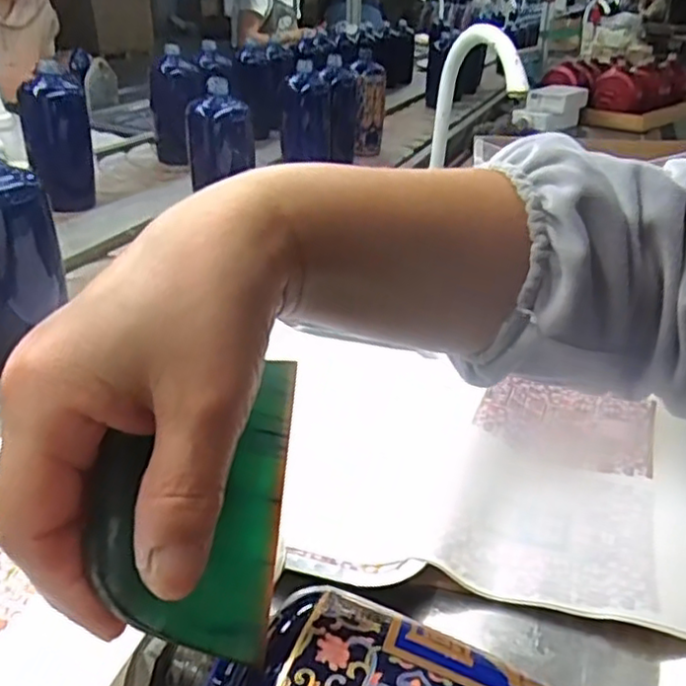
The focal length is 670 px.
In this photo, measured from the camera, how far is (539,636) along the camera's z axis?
0.379 meters

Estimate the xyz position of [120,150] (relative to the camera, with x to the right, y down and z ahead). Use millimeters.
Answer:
(-402, -351, 1293)

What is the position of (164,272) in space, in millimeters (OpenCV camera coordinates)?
(-48, -19, 190)

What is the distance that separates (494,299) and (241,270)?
10.6cm

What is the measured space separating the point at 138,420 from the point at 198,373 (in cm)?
2.5

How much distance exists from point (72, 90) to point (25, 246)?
1.566 ft

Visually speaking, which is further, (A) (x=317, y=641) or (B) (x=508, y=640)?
(B) (x=508, y=640)

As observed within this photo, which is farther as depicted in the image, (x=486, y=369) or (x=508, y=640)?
(x=508, y=640)

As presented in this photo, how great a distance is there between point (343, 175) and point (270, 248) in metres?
0.043

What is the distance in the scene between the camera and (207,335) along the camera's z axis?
189mm

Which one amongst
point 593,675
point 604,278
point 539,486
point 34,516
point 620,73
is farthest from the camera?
point 620,73

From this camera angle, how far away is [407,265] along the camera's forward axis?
24.1 centimetres

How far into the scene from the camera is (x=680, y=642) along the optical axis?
1.180 feet

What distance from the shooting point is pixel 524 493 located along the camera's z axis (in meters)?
0.482

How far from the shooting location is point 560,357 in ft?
0.882

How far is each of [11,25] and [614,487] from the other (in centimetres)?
186.8

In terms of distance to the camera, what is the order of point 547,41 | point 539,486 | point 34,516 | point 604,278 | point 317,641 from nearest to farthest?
1. point 34,516
2. point 317,641
3. point 604,278
4. point 539,486
5. point 547,41

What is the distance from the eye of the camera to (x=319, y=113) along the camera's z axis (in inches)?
47.22

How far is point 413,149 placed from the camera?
1.427 meters

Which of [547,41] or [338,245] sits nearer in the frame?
[338,245]

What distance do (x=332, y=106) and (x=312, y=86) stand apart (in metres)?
0.068

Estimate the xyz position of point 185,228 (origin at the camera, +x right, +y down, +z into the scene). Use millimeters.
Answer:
(-45, -32, 199)

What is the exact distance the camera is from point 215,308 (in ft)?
0.624
